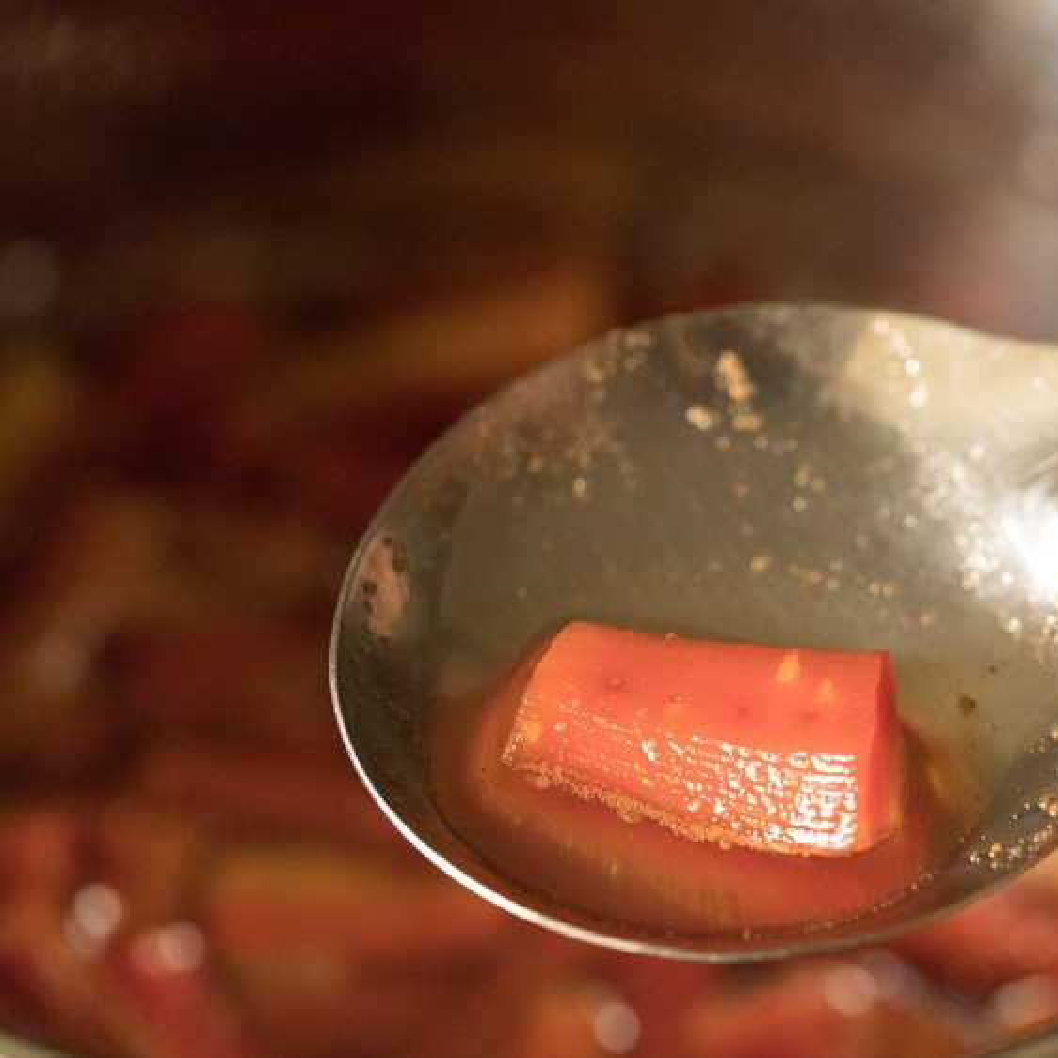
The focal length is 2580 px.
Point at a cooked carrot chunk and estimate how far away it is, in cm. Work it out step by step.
Position in the image: (716, 738)
Edges: (520, 701), (897, 769)
Size in pixels = √((897 − 520)² + (769 − 701)²) = 383 px
Physical size ≈ 2.8 cm
Distance from the camera = focal length × physical size ÷ size in pixels = 2580 × 2.8 ÷ 383 = 18.9 cm
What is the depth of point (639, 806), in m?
0.189
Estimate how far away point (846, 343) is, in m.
0.219
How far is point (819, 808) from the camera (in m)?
0.186
